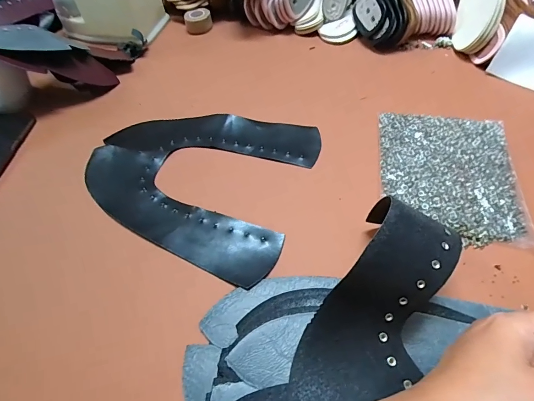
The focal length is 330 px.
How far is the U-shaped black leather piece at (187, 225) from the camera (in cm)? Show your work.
Edge pixels: (85, 166), (313, 164)
Physical span ≈ 28.5 cm
Span in the image = √((313 − 85)² + (166 − 164)²) = 228 px
Distance = focal length × physical span / span in the image = 330 × 28.5 / 228 = 41.2 cm
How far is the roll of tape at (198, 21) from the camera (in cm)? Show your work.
Edge pixels: (184, 21), (212, 21)
Physical span ≈ 5.3 cm
Span in the image = 212 − 184 = 28 px
Distance = focal length × physical span / span in the image = 330 × 5.3 / 28 = 62.5 cm
